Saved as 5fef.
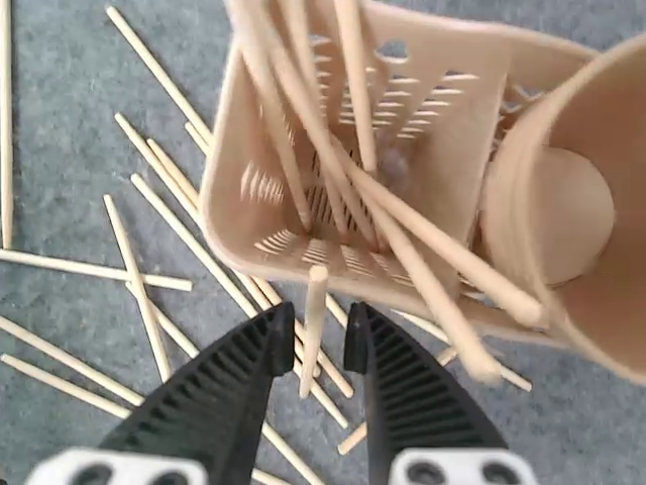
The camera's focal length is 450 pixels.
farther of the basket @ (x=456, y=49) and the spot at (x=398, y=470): basket @ (x=456, y=49)
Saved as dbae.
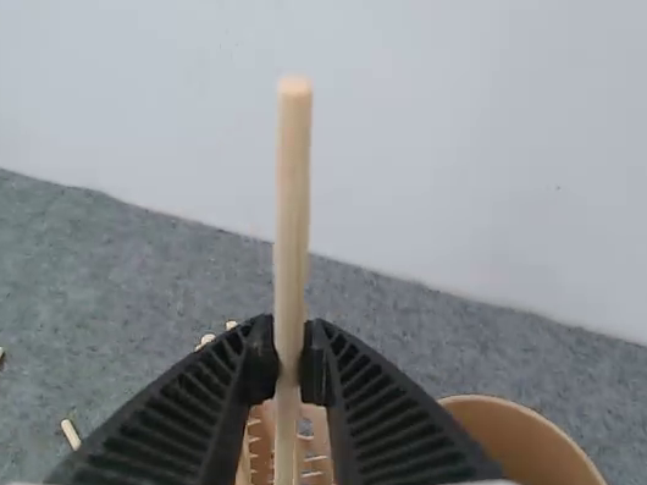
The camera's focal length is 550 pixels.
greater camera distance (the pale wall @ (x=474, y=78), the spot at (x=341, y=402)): pale wall @ (x=474, y=78)
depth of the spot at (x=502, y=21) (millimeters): 347
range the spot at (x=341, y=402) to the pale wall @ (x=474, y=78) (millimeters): 326
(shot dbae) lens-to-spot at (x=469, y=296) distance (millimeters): 497
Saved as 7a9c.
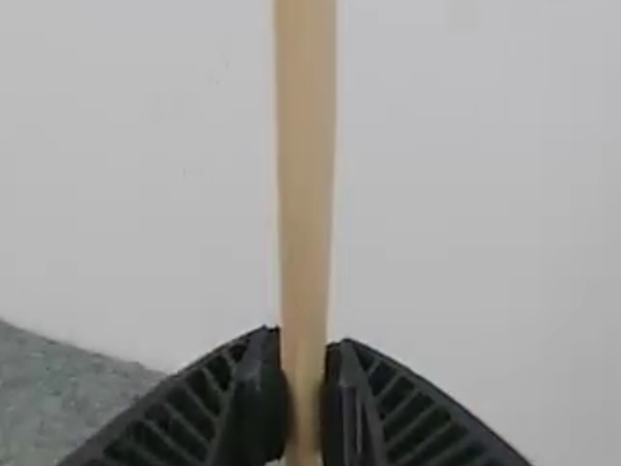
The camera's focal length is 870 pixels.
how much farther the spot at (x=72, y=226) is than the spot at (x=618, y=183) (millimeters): 107
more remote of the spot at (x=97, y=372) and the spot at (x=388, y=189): spot at (x=97, y=372)
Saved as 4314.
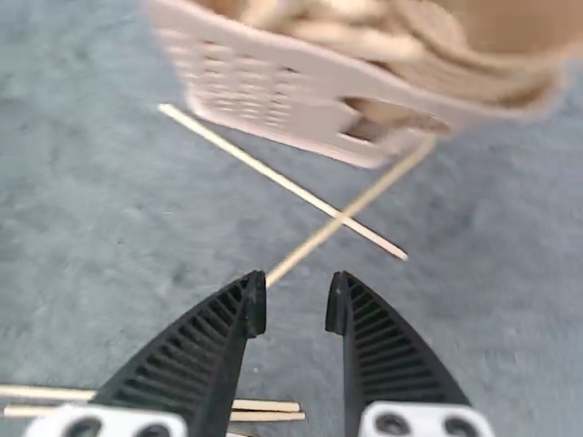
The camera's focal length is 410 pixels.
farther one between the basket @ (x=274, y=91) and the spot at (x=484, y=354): spot at (x=484, y=354)
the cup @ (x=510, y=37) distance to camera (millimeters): 112
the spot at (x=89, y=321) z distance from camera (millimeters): 266
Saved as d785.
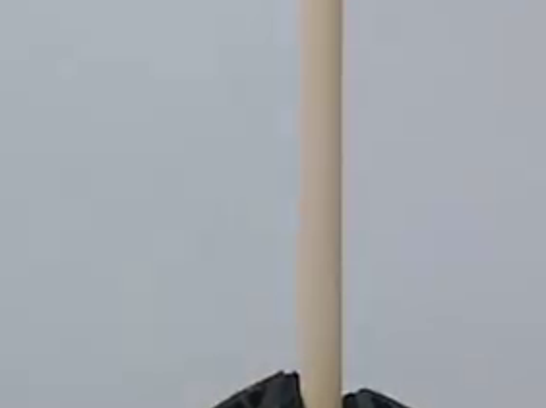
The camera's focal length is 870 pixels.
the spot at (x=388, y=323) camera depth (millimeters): 410
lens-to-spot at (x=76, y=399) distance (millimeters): 484
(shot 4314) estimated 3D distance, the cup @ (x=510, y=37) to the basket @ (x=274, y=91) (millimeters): 99
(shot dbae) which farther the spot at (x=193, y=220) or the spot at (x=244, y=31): spot at (x=193, y=220)
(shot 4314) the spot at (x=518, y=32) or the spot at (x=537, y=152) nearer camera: spot at (x=518, y=32)
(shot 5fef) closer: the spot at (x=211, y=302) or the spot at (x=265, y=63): spot at (x=265, y=63)
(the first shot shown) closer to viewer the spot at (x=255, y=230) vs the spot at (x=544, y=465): spot at (x=255, y=230)
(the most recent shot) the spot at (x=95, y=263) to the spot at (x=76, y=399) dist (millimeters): 78
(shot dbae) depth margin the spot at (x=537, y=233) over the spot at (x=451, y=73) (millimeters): 67
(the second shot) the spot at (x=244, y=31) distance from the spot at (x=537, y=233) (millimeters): 277
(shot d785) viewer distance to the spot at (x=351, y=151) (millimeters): 398
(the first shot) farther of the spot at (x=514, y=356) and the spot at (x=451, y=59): spot at (x=514, y=356)
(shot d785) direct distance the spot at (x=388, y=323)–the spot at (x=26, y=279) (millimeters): 196
